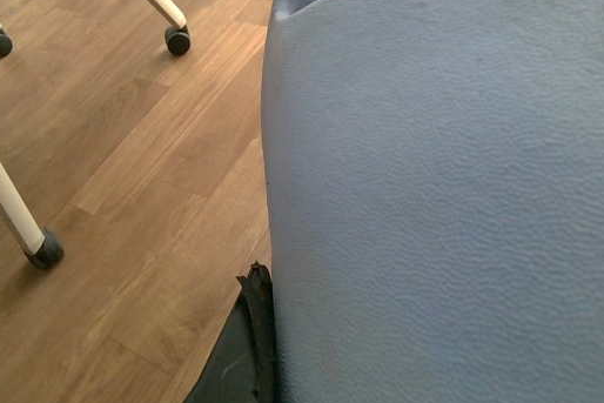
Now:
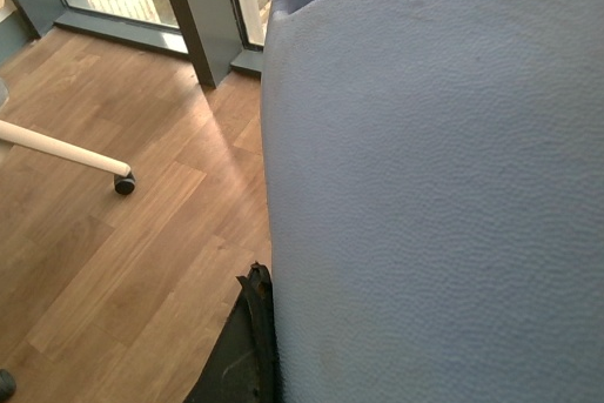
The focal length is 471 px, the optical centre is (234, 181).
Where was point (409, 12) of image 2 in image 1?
on the gripper
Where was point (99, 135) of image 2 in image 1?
hidden
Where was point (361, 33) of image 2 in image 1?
on the gripper
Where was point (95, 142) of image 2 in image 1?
hidden
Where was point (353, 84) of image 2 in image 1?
on the gripper
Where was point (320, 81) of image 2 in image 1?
on the gripper
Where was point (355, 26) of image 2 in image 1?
on the gripper
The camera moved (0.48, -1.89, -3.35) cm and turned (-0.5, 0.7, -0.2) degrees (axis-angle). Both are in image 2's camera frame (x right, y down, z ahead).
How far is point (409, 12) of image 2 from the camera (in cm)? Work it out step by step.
Same point in image 1: it moves with the camera, so can't triangulate
Estimated depth ≈ 6.9 cm
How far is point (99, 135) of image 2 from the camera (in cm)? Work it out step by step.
Same point in image 1: hidden, so can't triangulate
Estimated depth ≈ 125.9 cm
